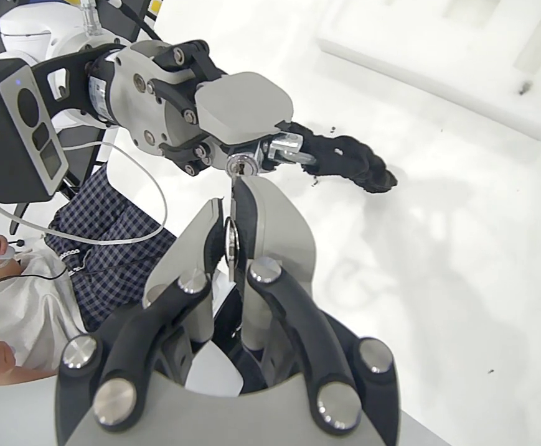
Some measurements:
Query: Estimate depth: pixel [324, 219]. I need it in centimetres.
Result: Roughly 45.0cm.
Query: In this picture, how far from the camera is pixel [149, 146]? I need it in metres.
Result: Roughly 0.207m.
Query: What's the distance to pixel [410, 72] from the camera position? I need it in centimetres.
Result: Roughly 35.9cm.
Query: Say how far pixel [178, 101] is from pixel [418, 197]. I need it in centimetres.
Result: Roughly 33.9cm.
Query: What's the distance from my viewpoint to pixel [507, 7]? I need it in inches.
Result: Roughly 12.4in.
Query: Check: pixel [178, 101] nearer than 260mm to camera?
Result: Yes.
